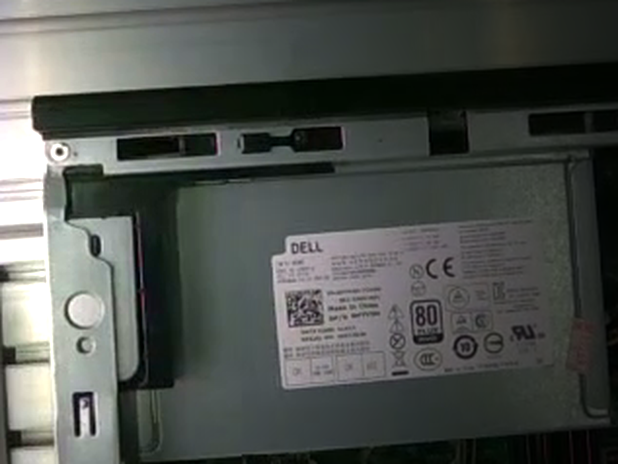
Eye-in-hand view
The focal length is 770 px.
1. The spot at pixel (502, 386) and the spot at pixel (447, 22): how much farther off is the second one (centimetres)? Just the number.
16.2
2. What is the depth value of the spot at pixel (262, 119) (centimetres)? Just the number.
20.5
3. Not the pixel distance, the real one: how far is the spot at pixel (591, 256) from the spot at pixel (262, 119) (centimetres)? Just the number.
10.2
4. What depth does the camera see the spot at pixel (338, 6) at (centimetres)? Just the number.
38.0
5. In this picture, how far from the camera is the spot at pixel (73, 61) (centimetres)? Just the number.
36.3
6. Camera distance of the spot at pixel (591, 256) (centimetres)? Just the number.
22.9
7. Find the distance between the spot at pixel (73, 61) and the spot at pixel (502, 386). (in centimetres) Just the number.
25.2
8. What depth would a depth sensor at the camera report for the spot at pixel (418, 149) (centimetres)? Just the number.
21.2
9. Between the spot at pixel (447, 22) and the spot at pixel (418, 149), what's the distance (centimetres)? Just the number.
19.7
